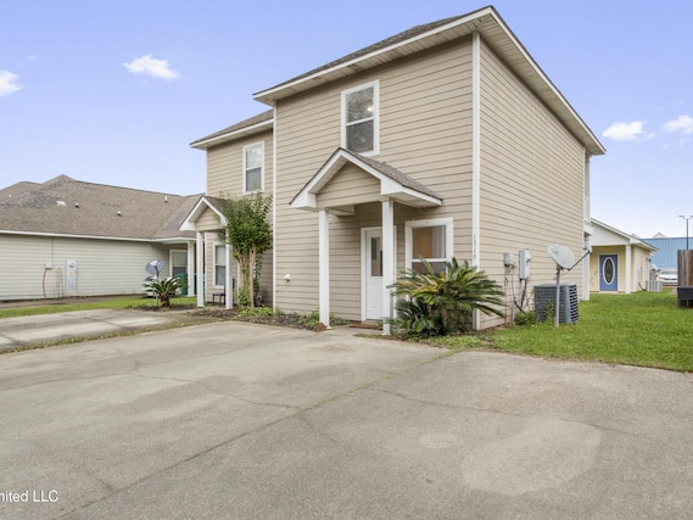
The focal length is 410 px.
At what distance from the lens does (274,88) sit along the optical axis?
10.5 m

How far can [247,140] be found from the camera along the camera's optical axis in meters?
13.4

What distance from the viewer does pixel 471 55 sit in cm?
788

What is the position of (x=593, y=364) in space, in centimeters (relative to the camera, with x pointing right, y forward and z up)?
(316, 526, -134)

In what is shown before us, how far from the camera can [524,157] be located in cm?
1005

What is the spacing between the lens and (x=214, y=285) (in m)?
14.8

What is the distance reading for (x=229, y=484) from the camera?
2.53 metres

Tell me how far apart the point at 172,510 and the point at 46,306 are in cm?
1558

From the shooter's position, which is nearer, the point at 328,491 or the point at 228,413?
the point at 328,491

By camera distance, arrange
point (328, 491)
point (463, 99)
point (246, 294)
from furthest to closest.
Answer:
point (246, 294) → point (463, 99) → point (328, 491)

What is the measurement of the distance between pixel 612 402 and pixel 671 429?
24.8 inches

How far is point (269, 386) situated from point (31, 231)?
1800 centimetres

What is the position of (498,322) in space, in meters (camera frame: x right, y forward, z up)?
(3.22, 8.69, -1.32)

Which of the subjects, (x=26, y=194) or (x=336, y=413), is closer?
(x=336, y=413)

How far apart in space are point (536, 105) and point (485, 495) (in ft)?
35.6

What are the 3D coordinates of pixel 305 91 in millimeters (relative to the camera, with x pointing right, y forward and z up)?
(-1080, 10587, 4369)

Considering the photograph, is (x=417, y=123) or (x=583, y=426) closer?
(x=583, y=426)

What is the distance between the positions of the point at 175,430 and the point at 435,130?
7.20 m

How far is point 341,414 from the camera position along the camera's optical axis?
370 centimetres

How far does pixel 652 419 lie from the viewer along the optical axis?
11.2 feet

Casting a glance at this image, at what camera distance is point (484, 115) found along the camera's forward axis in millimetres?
8100

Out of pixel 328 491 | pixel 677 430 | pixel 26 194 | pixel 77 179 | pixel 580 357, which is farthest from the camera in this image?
pixel 77 179

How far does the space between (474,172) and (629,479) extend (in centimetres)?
616
